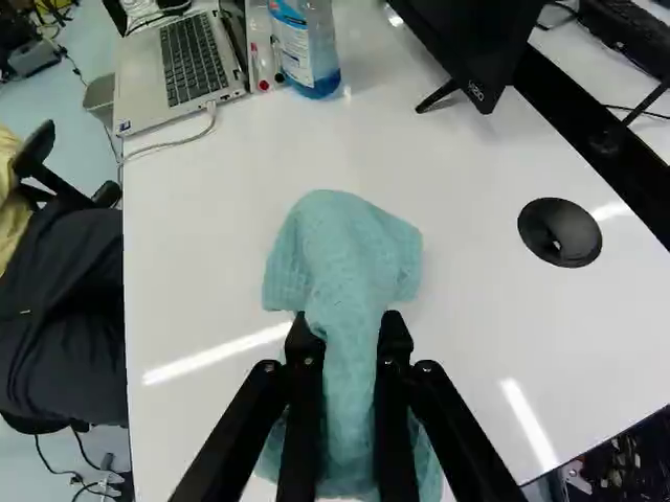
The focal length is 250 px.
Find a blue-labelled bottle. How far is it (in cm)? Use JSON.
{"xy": [304, 23], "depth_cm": 30.4}
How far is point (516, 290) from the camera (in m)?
0.261
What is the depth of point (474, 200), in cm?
30.6
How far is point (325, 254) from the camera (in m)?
0.127
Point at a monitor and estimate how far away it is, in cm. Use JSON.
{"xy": [475, 37], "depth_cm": 27.5}
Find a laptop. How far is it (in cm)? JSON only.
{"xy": [184, 63], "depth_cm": 44.3}
